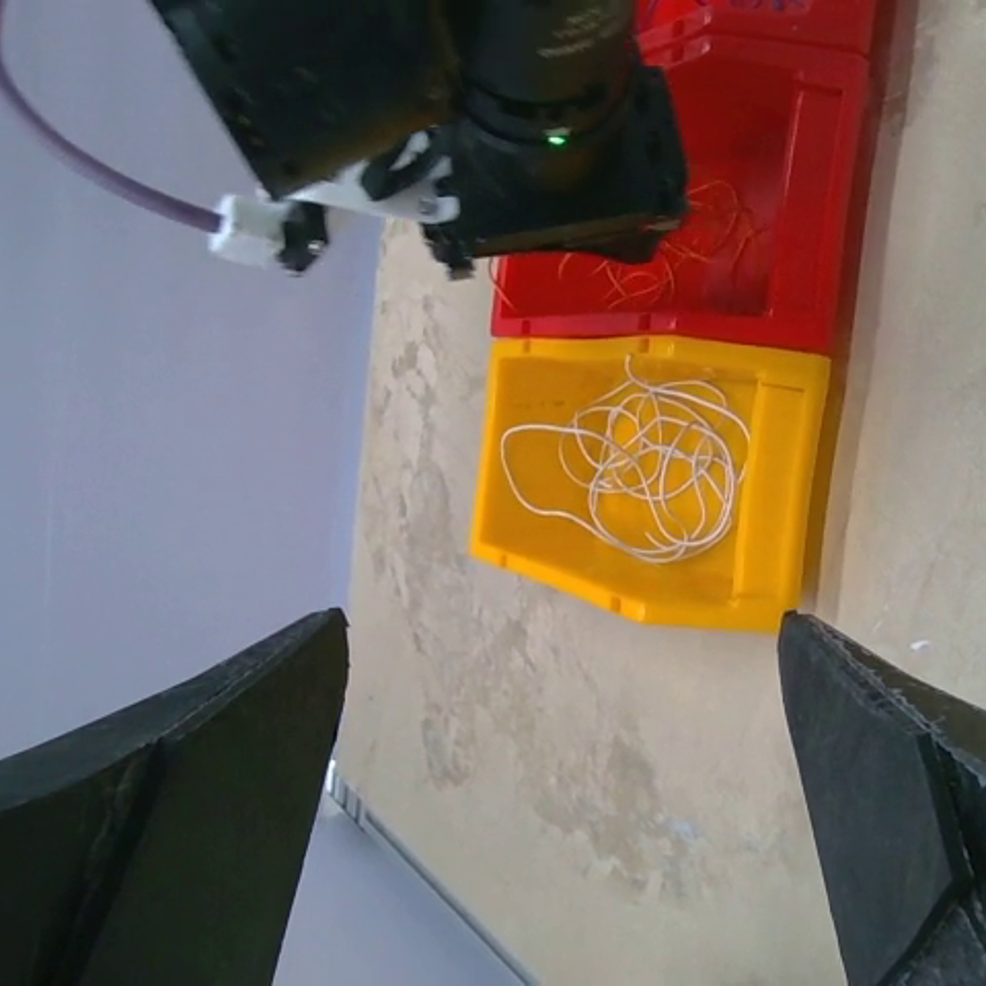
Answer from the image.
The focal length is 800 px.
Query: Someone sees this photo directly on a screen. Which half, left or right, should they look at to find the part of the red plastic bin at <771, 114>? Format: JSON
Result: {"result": "right"}
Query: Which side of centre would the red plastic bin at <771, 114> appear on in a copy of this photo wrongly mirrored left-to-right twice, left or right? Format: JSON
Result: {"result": "right"}
